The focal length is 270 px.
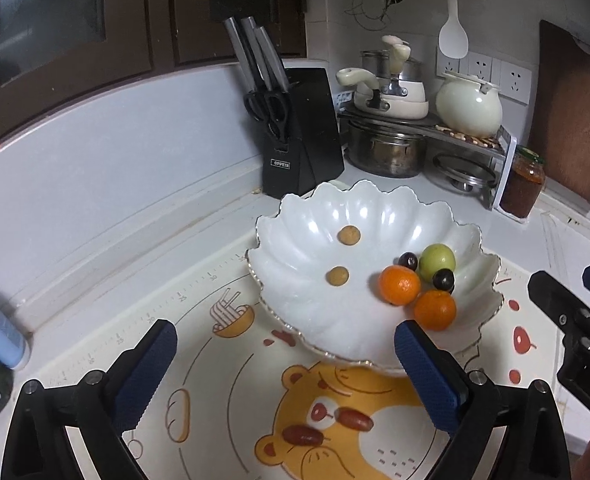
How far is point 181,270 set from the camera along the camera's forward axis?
0.341 metres

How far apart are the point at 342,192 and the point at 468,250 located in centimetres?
19.4

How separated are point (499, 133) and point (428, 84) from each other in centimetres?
22.6

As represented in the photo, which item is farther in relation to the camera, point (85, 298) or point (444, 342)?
point (85, 298)

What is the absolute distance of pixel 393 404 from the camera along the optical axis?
196 mm

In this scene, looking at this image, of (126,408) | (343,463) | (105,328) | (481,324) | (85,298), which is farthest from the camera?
(85,298)

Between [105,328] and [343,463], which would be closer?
[343,463]

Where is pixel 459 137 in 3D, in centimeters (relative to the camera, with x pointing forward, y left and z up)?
(42.1, -32.6, 20.3)

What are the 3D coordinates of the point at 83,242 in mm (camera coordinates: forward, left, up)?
(294, 304, -1)

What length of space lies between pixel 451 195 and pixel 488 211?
3.64 inches

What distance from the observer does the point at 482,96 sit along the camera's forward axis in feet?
1.214

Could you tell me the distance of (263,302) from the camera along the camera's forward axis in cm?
20.8

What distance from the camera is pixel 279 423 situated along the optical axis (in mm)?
189

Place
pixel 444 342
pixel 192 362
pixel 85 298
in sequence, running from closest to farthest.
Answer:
pixel 444 342 < pixel 192 362 < pixel 85 298

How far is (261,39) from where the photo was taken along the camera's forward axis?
0.268 meters

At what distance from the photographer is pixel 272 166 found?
458 millimetres

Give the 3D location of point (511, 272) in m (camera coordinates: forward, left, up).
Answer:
(0.311, -0.341, -0.048)

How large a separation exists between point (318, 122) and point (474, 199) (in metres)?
0.384

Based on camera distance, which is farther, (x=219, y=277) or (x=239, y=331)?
(x=219, y=277)

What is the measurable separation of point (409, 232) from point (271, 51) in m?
0.315

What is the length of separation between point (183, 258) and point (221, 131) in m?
0.224

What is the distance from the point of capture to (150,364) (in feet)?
0.261

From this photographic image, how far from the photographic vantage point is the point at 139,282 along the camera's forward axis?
324 millimetres
